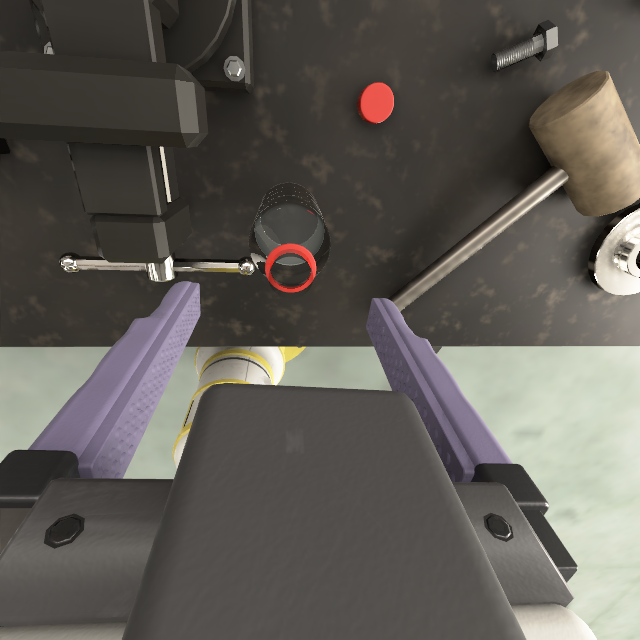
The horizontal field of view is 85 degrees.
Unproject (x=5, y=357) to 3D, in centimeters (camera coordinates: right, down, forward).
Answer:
(-100.1, 11.9, 110.3)

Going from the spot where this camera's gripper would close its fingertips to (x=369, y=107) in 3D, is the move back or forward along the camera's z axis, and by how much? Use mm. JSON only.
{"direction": "forward", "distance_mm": 161}

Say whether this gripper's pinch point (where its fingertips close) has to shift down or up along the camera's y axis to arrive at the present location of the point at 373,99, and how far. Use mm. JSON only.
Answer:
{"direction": "up", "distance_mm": 200}

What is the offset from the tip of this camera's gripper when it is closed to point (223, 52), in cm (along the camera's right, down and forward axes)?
(-6.1, -20.8, 11.0)

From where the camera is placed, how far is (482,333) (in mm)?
481

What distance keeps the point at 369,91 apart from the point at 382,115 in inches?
0.93

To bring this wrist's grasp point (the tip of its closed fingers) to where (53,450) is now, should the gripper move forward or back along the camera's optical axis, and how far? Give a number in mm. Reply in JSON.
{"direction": "back", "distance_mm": 99}

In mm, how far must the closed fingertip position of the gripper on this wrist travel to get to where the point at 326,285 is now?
264

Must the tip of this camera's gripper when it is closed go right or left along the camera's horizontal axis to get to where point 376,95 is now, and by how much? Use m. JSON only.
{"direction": "right", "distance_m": 0.069}

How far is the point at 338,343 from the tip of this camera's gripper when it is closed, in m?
0.307

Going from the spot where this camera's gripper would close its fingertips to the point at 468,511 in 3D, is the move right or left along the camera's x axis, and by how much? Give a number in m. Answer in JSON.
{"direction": "right", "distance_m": 0.042}

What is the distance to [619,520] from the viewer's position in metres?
1.863

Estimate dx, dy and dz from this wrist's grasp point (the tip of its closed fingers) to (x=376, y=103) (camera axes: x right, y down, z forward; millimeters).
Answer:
(69, -198, 160)

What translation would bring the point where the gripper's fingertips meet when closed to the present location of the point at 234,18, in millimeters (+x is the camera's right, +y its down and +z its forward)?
(-50, -227, 101)

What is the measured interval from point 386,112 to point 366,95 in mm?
24

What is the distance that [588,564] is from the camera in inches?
81.34

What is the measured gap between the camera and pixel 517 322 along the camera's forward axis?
0.478 m

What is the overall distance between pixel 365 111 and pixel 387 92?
2.5cm

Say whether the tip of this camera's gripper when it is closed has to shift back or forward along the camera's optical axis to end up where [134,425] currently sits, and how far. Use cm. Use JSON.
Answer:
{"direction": "back", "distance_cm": 7.8}

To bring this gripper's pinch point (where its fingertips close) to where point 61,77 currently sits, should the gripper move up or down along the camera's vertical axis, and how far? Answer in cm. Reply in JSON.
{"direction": "up", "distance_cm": 11.8}
